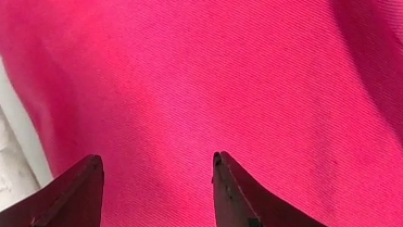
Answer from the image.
Fingertips: closer than 2 in to the cloth at column 258, row 7?
Answer:
no
